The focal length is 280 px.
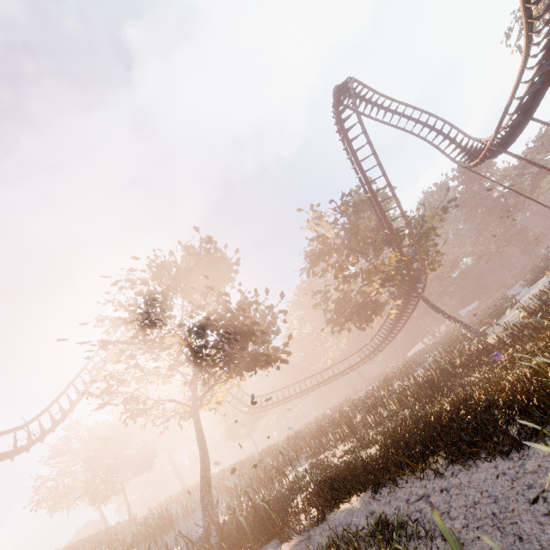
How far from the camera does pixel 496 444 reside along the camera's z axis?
5.05m

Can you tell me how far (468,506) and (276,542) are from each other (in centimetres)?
632

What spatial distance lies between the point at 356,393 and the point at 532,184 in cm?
5704

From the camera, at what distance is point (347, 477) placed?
28.4 ft

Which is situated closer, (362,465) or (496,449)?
(496,449)

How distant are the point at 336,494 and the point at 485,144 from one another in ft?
89.7

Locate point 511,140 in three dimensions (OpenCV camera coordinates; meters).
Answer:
(14.62, -8.31, 16.98)

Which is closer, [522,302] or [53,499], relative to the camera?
[522,302]

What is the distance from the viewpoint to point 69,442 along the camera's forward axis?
1734 inches

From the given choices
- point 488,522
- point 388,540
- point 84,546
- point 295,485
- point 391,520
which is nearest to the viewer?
point 488,522

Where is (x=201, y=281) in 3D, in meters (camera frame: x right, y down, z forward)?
(-4.76, 0.42, 17.81)

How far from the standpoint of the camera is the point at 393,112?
29.0 m

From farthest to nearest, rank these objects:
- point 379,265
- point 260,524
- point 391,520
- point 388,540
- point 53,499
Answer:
point 53,499 > point 379,265 > point 260,524 > point 391,520 > point 388,540

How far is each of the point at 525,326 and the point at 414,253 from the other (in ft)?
31.5

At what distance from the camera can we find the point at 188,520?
712 inches

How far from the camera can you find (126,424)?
1520cm

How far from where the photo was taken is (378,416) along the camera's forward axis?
51.5ft

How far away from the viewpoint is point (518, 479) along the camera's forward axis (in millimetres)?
4176

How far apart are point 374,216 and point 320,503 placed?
26226 mm

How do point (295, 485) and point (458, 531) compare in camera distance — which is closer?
point (458, 531)

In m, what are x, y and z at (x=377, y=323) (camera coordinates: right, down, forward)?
(27.73, 13.11, 74.25)

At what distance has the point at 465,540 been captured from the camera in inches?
145

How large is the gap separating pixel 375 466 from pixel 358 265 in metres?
61.9
